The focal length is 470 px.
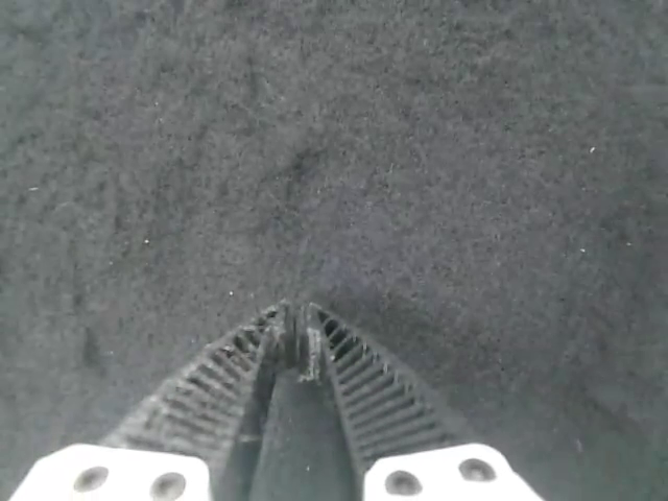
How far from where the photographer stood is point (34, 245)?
0.16 meters

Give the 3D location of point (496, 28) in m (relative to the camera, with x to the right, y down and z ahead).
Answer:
(0.058, -0.075, 0.165)

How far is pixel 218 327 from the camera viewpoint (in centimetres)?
15.5

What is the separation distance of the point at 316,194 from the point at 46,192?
0.09 m

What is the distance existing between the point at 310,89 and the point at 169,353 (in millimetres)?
99

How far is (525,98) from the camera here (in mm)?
163

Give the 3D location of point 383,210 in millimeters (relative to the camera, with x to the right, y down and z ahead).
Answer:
(19, -12, 160)

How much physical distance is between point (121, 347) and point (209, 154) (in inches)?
2.70

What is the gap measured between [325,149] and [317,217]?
0.02 m

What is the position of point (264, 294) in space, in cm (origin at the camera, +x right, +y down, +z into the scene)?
(-2.1, 1.7, 15.7)

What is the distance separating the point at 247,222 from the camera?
0.517 ft

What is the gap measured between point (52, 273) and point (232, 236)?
0.06 m

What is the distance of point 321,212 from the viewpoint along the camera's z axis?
0.16 m

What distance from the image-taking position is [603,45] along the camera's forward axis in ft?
0.54

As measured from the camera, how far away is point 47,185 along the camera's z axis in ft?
0.52

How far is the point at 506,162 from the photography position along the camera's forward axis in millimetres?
161

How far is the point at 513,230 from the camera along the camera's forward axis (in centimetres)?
15.9
